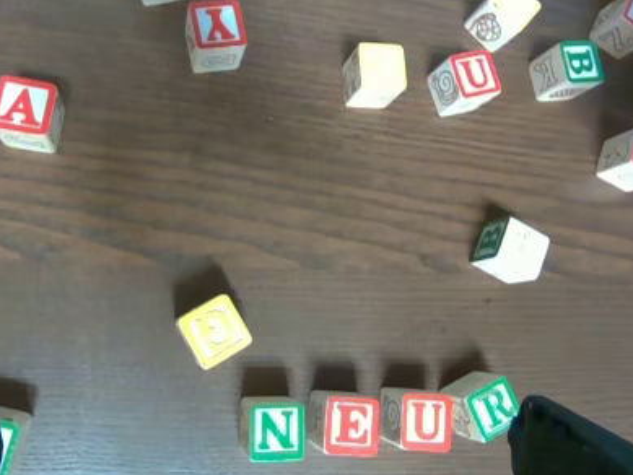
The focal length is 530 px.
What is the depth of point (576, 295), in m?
0.36
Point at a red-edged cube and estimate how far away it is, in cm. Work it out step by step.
Pixel: (342, 412)
Edges: (342, 454), (347, 394)
Span in pixels = √((347 - 342)² + (454 - 394)²) = 60 px
Real span ≈ 3.1 cm
Depth = focal length × real span / span in pixels = 530 × 3.1 / 60 = 27.4 cm
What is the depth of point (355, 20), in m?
0.36
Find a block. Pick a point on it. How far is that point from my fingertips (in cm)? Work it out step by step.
Where the fingertips would meet: pixel (246, 427), depth ≈ 9.5 cm
Block: pixel (212, 327), depth ≈ 27.9 cm
Ahead = object depth - fingertip depth = 27.9 - 9.5 = 18.4 cm
Right of the fingertips ≈ -2.0 cm
Down from the fingertips ≈ 1.2 cm
Distance = √(ahead² + right² + down²) = √(18.4² + (-2.0)² + 1.2²) = 18.5 cm
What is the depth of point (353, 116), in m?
0.35
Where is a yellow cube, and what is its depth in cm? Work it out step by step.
Pixel: (375, 67)
Edges: (375, 43), (375, 108)
Span in pixels = 108 - 43 = 65 px
Real span ≈ 4.0 cm
Depth = focal length × real span / span in pixels = 530 × 4.0 / 65 = 32.6 cm
